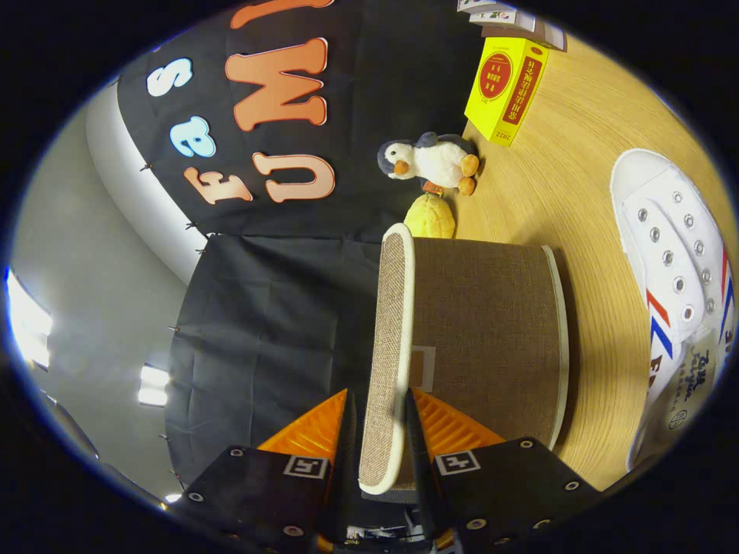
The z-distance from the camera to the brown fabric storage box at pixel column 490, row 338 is 16.3 cm.
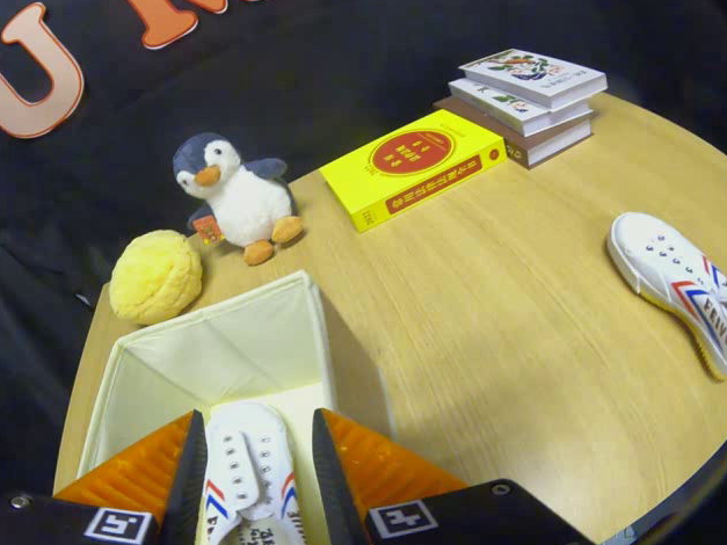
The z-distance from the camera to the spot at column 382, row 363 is 37.4 cm.
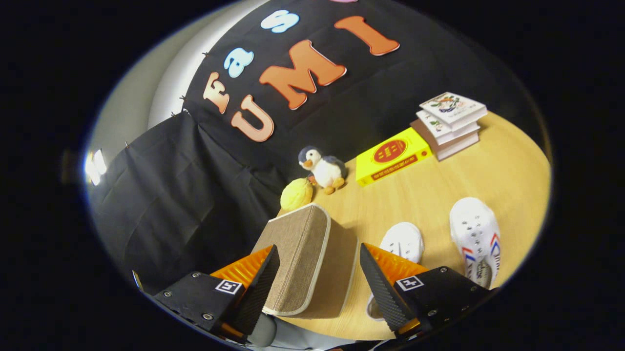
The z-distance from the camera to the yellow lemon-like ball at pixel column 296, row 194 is 67.6 cm.
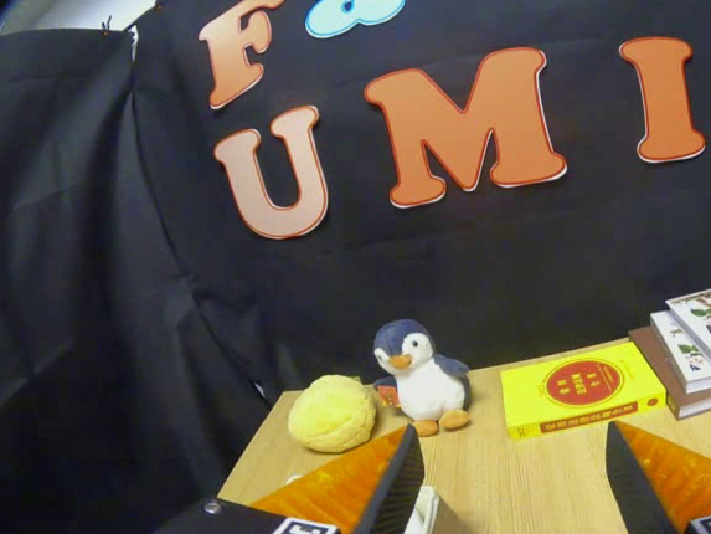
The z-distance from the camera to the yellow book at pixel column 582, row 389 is 55.1 cm.
